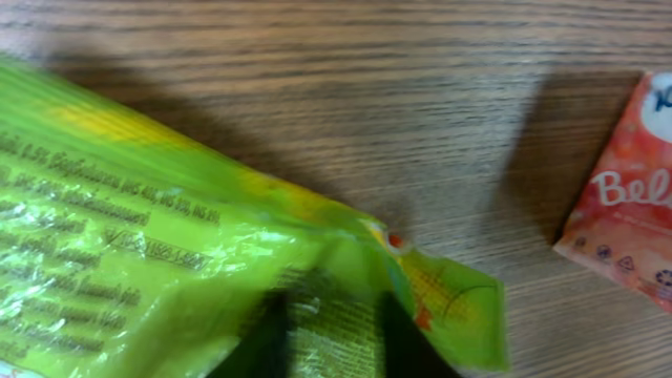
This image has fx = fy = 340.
Shift the hand to face the packet @ (616, 237): how much over and up or down in centimeters?
=> 9.6 to the right; 0.8 up
What's the approach distance from the fingertips to the packet @ (616, 237) in centimeters? Number only.
=> 2.5
